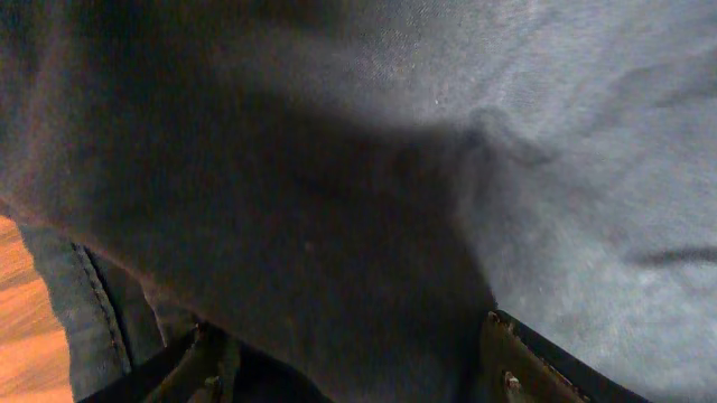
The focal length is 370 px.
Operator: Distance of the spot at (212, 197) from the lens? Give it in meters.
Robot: Measured from the camera, the spot at (212, 197) is 0.097 meters away.
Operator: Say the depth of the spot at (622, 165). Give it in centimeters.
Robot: The distance between the lens and the spot at (622, 165) is 9.6 centimeters.
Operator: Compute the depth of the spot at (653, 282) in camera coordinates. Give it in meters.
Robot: From where the picture was taken, the spot at (653, 282) is about 0.097 meters away.
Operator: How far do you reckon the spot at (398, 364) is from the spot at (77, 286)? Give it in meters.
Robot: Measured point to point, the spot at (398, 364) and the spot at (77, 286) are 0.090 meters apart.
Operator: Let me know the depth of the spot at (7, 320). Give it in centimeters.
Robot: Seen from the camera, the spot at (7, 320) lies at a depth of 9.8 centimeters.
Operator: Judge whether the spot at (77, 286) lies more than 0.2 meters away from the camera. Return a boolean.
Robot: false
